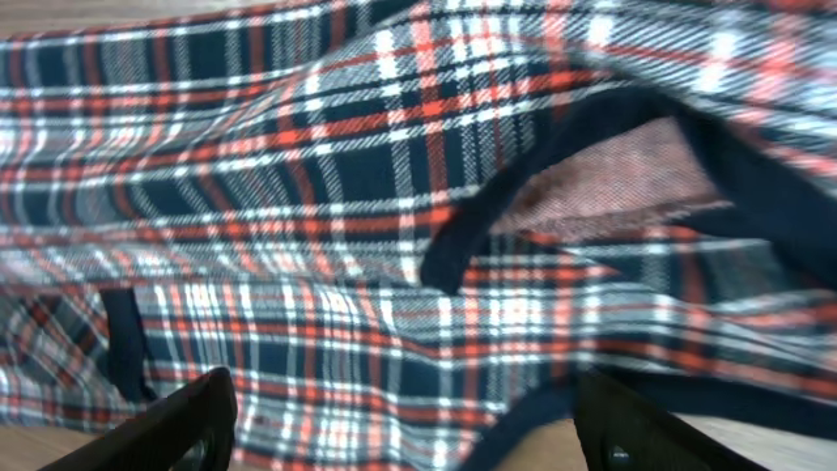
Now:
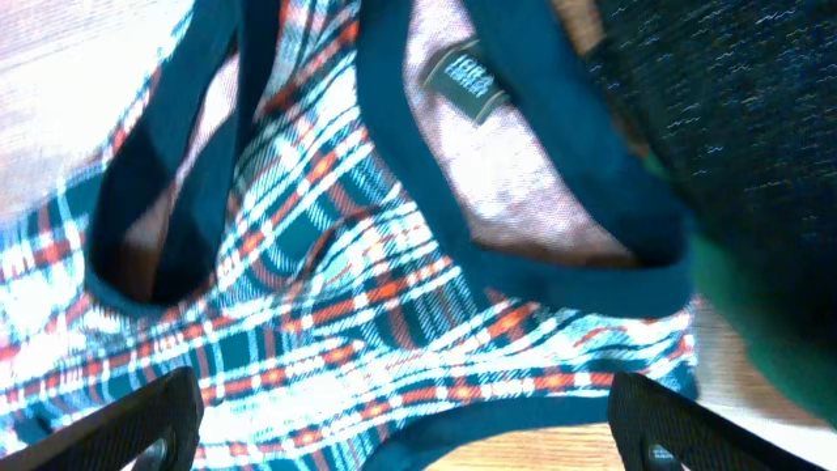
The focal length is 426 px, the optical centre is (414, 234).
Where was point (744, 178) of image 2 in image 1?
out of view
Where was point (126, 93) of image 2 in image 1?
out of view
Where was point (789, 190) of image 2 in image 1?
out of view
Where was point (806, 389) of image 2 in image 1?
out of view
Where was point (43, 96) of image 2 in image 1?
out of view
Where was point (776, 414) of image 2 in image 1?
out of view
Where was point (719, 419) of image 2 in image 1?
on the gripper
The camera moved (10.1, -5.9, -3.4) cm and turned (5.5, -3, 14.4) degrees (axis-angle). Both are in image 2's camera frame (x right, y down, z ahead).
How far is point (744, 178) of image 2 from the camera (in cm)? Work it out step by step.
Same point in image 1: out of view, so can't triangulate
Depth by eye ≈ 12.1 cm
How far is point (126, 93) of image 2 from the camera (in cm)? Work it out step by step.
Same point in image 1: out of view, so can't triangulate
Depth by eye ≈ 20.4 cm
